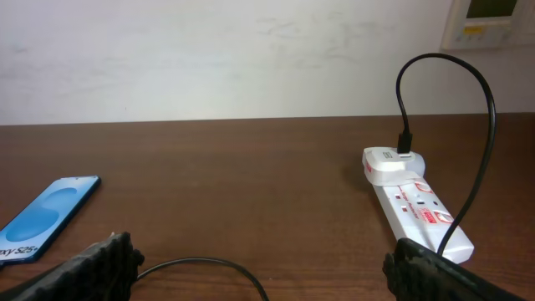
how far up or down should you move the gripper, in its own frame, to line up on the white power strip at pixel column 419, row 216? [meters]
It's 0.123 meters down.
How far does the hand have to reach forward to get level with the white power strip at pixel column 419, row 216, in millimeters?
Around 173 millimeters forward.
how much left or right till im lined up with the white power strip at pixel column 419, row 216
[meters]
From here, 0.171 meters right.
